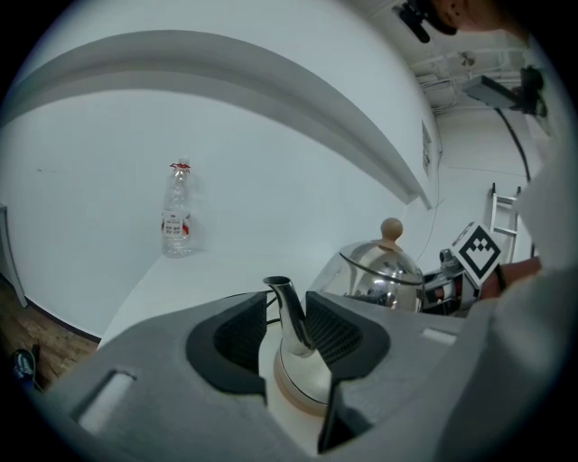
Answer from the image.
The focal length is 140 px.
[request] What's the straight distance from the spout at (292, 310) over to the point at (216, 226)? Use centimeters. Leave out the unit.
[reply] 44.2
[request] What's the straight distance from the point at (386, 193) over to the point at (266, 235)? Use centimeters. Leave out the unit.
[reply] 89.2
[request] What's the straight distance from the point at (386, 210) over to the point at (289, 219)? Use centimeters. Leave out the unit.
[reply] 80.2
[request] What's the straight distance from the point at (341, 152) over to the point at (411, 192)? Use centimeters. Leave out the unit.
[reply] 99.9
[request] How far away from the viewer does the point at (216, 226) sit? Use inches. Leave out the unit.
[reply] 17.5
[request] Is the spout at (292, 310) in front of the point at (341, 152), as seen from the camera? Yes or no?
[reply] Yes
